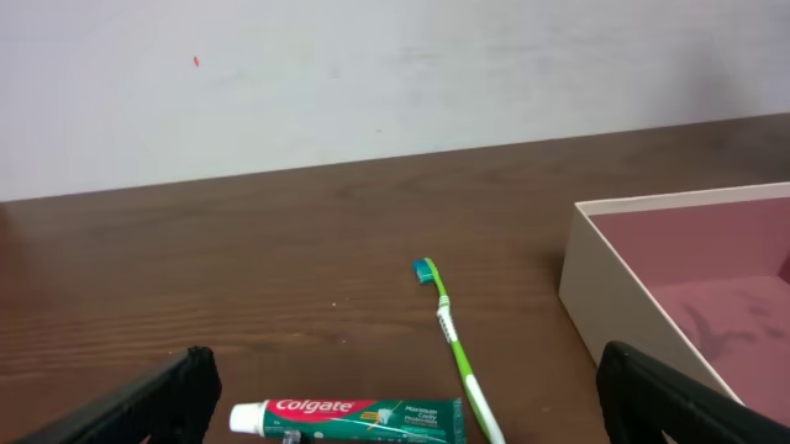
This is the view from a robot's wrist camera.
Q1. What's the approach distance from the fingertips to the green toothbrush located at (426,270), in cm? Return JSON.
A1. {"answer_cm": 24.7}

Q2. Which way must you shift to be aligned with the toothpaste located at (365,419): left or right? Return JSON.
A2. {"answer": "left"}

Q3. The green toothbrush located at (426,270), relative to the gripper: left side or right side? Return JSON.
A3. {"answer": "right"}

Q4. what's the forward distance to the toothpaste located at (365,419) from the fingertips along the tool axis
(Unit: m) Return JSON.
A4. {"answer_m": 0.095}

